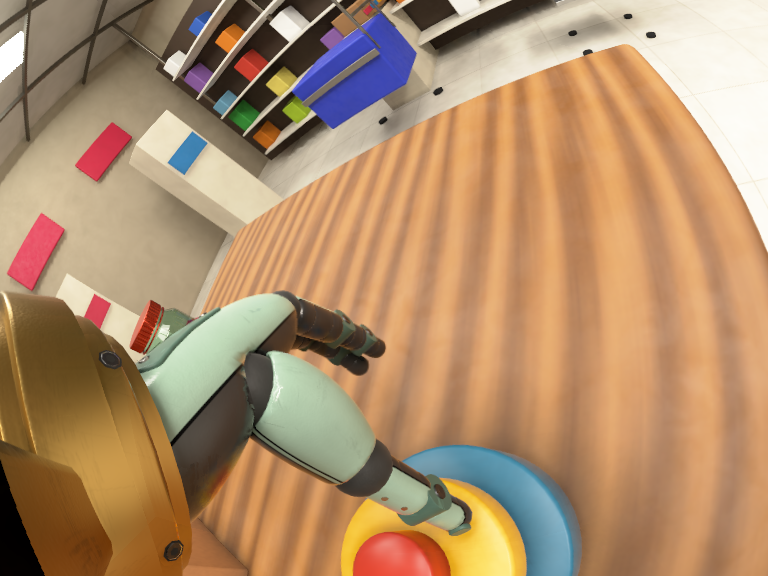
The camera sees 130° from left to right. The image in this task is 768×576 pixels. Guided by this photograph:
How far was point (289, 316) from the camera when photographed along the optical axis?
103 mm

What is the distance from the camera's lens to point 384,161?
0.454m

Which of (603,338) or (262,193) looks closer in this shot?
(603,338)

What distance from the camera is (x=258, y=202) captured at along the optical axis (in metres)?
3.097

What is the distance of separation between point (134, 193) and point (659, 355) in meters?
5.018

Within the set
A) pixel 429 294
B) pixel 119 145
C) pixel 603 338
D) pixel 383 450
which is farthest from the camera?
pixel 119 145

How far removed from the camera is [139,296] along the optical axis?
3.470m

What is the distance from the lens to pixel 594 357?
168mm

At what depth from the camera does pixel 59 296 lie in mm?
2065

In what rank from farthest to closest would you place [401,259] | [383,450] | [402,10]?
[402,10] > [401,259] > [383,450]

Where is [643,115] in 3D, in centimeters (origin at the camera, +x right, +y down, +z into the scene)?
(22.7, -15.1, 20.7)

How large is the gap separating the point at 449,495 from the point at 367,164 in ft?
1.529

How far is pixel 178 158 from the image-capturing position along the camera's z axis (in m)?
2.454

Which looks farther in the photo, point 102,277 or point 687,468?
point 102,277

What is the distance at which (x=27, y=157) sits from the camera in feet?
7.451

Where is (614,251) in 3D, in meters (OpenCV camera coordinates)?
(0.152, -0.024, 0.186)

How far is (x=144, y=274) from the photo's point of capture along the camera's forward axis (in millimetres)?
3559

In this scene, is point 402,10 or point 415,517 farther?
point 402,10

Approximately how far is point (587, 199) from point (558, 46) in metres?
2.479

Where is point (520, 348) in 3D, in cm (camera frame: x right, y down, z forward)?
(8.8, 3.9, 20.3)

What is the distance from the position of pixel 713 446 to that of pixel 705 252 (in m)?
0.114

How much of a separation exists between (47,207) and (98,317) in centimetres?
190.0

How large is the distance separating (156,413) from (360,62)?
2273 mm
